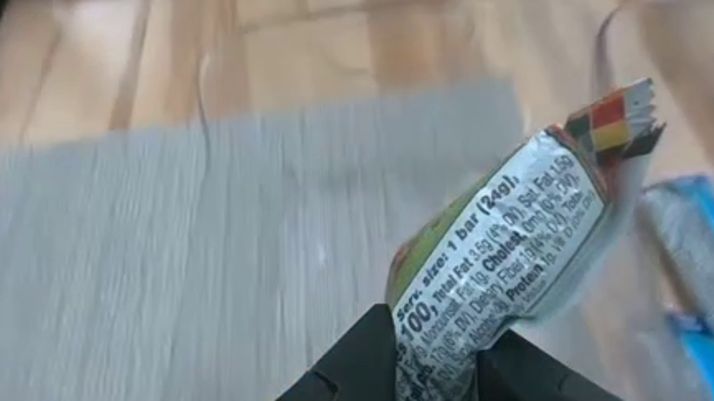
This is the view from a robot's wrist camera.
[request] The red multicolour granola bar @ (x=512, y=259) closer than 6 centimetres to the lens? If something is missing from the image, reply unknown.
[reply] no
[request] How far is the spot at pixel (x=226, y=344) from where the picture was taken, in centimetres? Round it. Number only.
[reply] 28
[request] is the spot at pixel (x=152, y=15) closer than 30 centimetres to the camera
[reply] no
